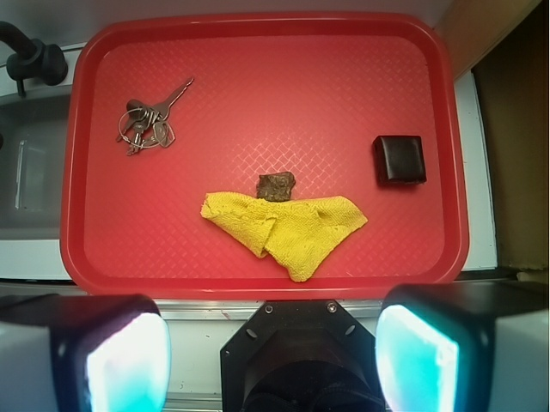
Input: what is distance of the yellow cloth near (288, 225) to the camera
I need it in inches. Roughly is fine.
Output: 11 inches
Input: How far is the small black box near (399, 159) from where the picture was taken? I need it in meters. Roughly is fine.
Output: 0.28 meters
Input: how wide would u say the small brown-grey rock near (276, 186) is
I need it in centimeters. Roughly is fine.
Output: 4 centimeters
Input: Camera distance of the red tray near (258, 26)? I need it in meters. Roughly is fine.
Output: 0.31 meters
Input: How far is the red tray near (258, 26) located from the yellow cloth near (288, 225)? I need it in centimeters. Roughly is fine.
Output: 23 centimeters
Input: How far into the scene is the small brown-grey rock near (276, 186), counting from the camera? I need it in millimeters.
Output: 293 millimeters
